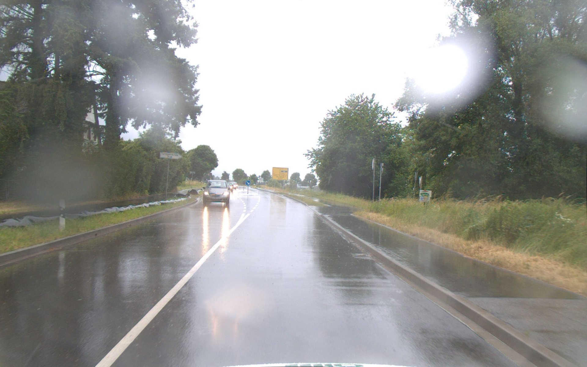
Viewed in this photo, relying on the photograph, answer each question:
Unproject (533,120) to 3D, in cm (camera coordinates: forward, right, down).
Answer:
(3337, 1590, -384)

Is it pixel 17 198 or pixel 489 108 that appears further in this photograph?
pixel 489 108

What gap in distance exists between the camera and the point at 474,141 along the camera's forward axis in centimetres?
3405

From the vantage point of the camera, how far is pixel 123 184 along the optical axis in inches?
1126

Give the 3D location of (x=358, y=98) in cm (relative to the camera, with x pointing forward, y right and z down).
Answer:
(6869, 833, -1088)

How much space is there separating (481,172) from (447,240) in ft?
102

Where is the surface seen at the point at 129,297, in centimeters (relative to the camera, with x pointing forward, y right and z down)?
(654, -224, 147)

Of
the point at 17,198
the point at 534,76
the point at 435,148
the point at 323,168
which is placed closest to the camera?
the point at 17,198

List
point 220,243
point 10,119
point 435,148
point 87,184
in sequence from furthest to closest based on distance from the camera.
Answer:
point 435,148
point 87,184
point 10,119
point 220,243

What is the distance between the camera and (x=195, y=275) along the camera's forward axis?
8169 millimetres

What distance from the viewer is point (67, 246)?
13.1 metres

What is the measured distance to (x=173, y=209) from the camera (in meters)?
24.6

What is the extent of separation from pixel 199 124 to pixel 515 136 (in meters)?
24.5

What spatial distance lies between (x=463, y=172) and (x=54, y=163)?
26.7 m

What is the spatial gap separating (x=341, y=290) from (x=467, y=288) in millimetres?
1750

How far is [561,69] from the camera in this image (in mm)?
31180

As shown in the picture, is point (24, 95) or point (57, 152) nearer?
point (24, 95)

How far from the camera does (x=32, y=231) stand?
11.5m

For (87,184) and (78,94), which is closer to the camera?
(78,94)

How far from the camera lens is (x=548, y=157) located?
113 ft

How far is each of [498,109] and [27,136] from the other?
96.7 ft

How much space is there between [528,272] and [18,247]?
9.90 meters

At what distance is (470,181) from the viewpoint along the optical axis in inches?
1645
